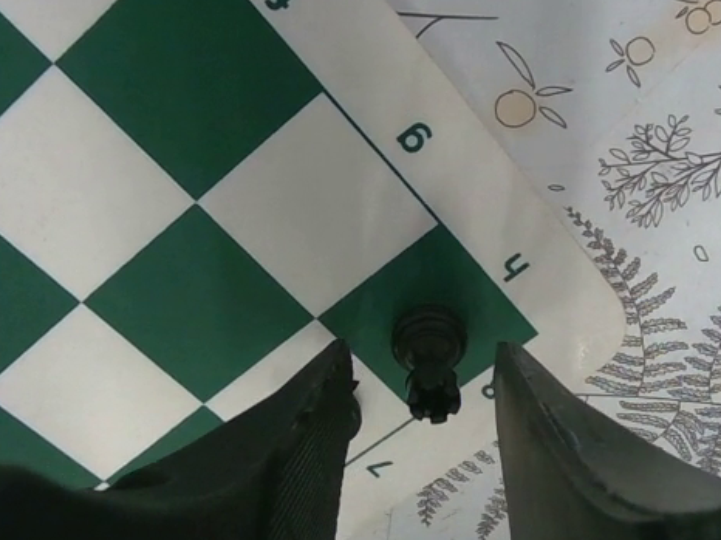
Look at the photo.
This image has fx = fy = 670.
Measured at the fingertips, my distance to the black rook near (429,338) is 0.4cm.
